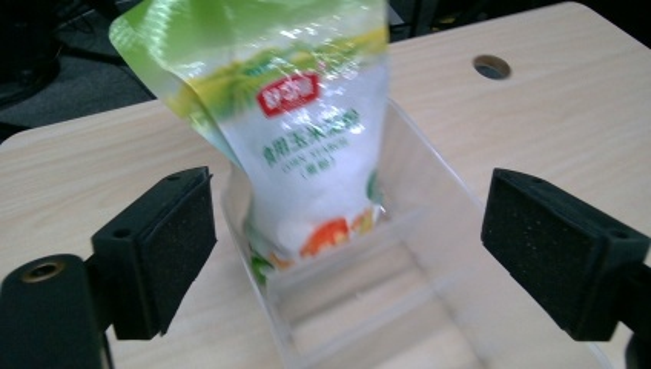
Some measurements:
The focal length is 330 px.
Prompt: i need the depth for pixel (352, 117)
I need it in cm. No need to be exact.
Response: Pixel (352, 117) sits about 19 centimetres away.

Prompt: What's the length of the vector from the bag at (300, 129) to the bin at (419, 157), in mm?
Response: It comes to 109 millimetres.

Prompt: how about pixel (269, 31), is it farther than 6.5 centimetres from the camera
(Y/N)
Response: Y

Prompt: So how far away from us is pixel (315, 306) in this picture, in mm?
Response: Looks like 258 millimetres.

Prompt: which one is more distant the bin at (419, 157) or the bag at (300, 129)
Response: The bin, I'd say.

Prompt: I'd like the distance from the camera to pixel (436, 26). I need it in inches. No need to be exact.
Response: Around 62 inches.

